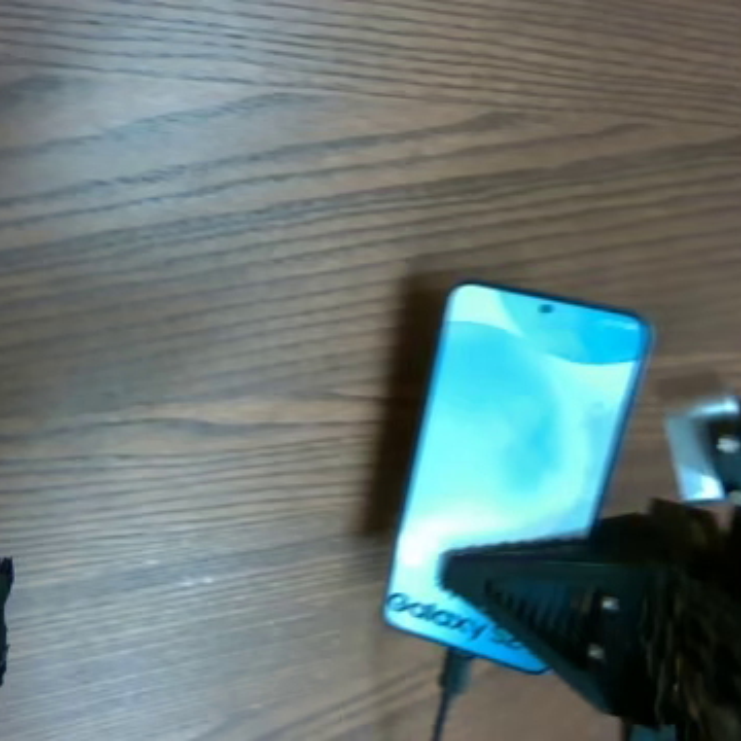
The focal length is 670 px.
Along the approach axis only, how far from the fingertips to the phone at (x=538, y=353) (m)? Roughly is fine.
0.17
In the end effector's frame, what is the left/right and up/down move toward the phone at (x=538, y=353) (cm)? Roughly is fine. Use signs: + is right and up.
[+8, -4]
